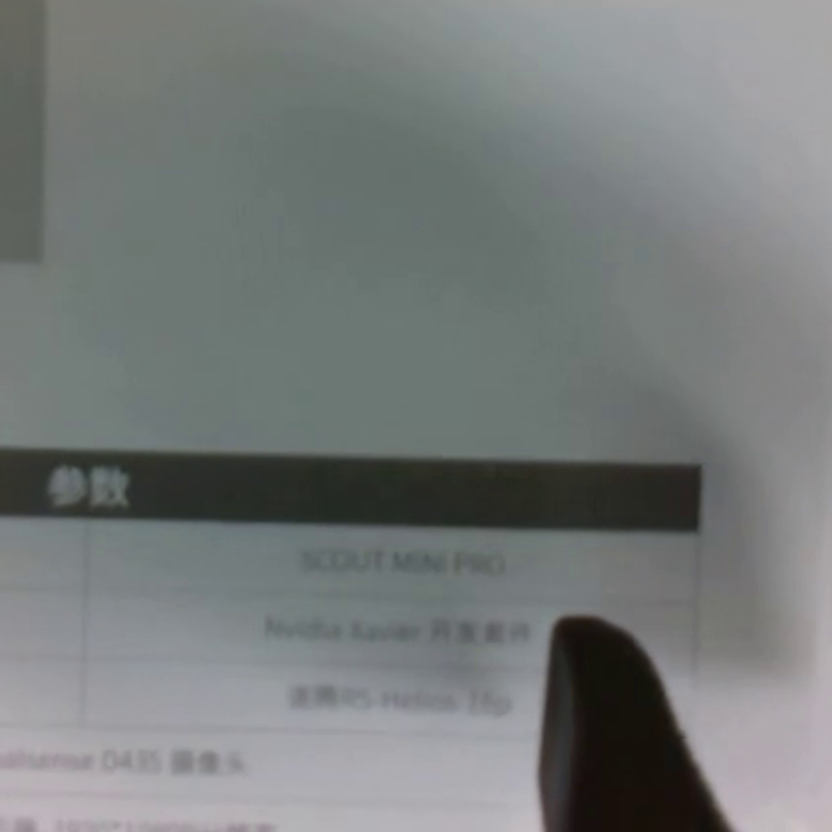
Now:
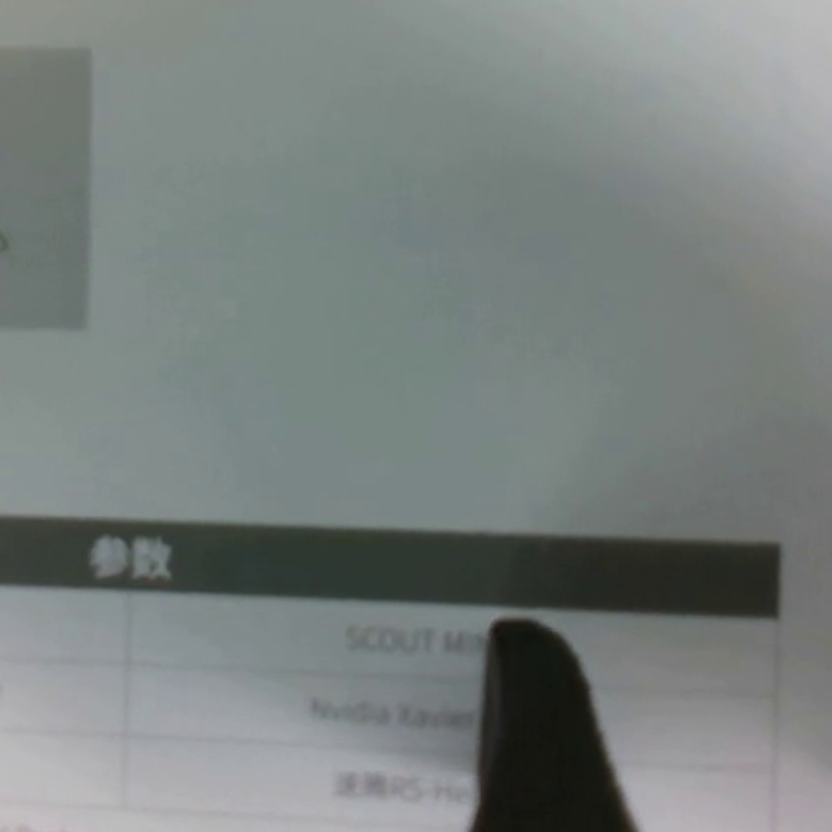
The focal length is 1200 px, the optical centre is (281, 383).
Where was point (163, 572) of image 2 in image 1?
[121, 500]
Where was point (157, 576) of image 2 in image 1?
[115, 504]
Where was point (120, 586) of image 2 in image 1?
[78, 514]
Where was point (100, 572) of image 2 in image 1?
[57, 501]
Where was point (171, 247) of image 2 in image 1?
[127, 181]
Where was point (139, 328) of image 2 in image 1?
[96, 261]
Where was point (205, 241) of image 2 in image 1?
[161, 176]
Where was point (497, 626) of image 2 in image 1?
on the gripper
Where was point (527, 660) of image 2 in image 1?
on the gripper
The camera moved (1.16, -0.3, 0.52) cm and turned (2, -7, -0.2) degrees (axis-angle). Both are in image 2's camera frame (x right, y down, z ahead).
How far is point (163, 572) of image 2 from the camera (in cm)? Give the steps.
In image 1: (121, 500)
Lens distortion: small
Without the rotation = (121, 500) rotated by (-2, 7, 0.2) degrees = (268, 541)
Shift in x = 268 − 163 = 105 px
Pixels from centre = 268 − 281 = -13 px
Depth = (focal length × move right − pixels from centre × move ahead) ÷ shift = (1200 × 1.16 − (-13) × 0.52) ÷ 105 = (1392 − (-6.76)) ÷ 105 = 1398.76 ÷ 105 = 13.3 cm
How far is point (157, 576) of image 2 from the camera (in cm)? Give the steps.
In image 1: (115, 504)
Lens distortion: small
Without the rotation = (115, 504) rotated by (-2, 7, 0.2) degrees = (262, 545)
Shift in x = 262 − 157 = 105 px
Pixels from centre = 262 − 281 = -19 px
Depth = (focal length × move right − pixels from centre × move ahead) ÷ shift = (1200 × 1.16 − (-19) × 0.52) ÷ 105 = (1392 − (-9.88)) ÷ 105 = 1401.88 ÷ 105 = 13.4 cm
